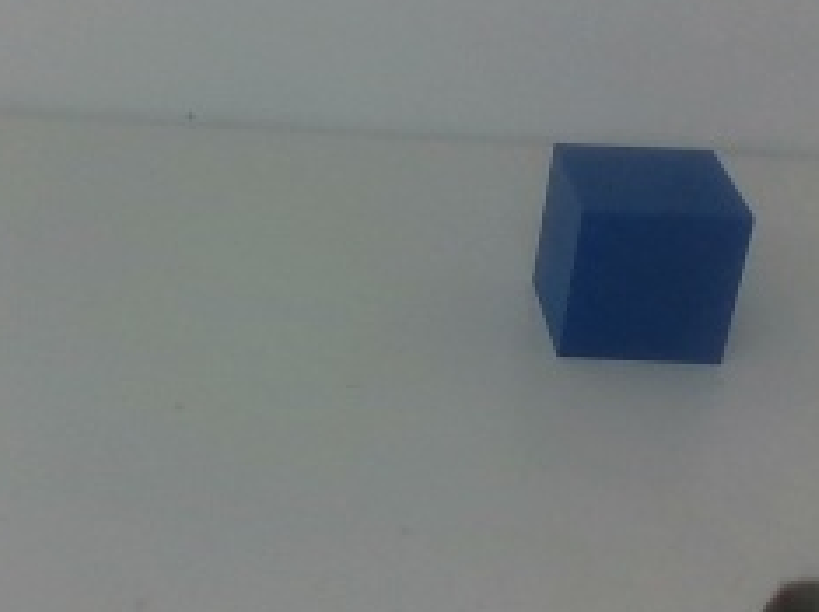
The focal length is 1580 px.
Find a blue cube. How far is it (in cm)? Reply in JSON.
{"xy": [649, 222], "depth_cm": 46.2}
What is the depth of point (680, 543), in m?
0.411
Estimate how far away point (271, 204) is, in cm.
58.4
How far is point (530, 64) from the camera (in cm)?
62.5
